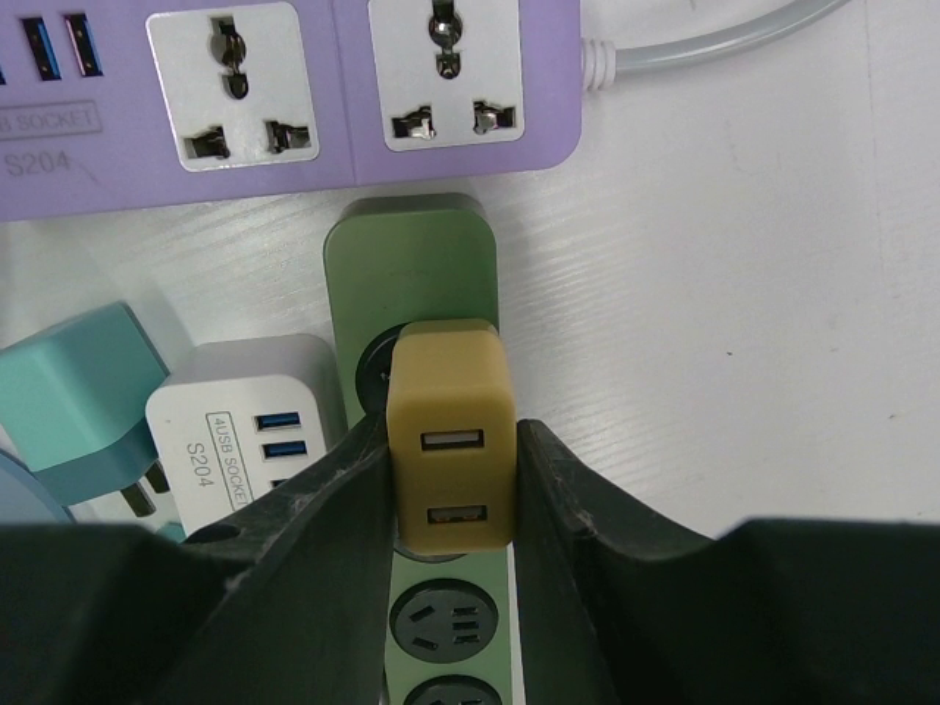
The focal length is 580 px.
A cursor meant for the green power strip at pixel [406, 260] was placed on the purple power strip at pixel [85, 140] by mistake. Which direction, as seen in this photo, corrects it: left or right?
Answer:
right
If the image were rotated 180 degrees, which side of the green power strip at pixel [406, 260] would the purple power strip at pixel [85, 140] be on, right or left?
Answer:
right
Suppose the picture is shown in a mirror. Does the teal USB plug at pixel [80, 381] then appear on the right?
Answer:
yes
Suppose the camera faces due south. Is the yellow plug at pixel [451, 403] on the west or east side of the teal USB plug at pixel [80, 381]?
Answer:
west
